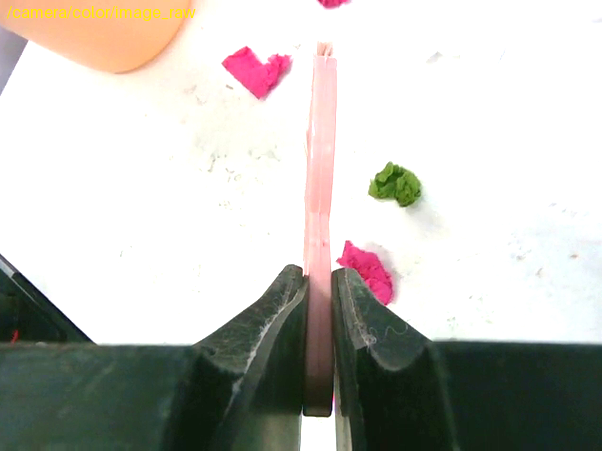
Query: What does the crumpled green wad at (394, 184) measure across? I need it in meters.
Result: 0.045 metres
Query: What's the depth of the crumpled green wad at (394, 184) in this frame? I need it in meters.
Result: 0.387 metres
